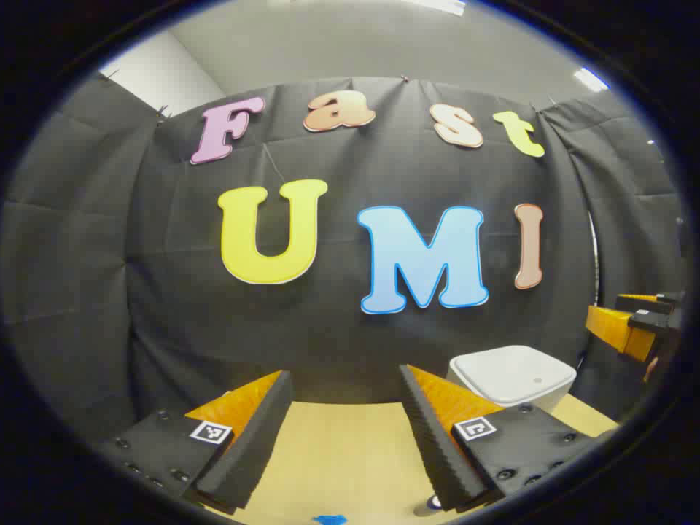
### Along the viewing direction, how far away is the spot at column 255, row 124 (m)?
0.683 m

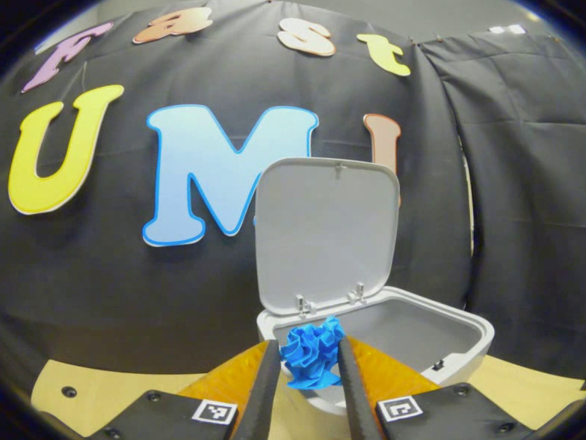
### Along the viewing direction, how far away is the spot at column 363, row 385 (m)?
0.074 m

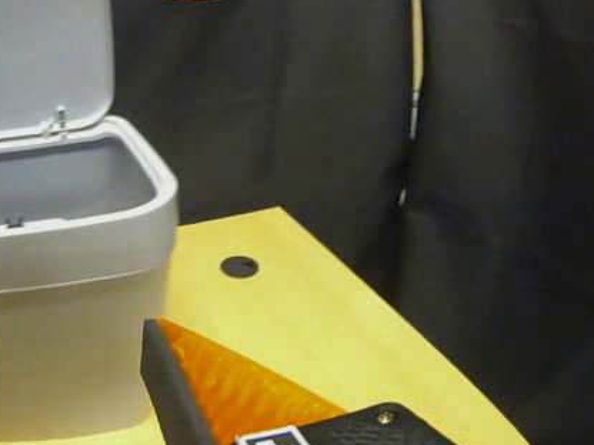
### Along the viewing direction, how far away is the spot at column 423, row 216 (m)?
0.737 m

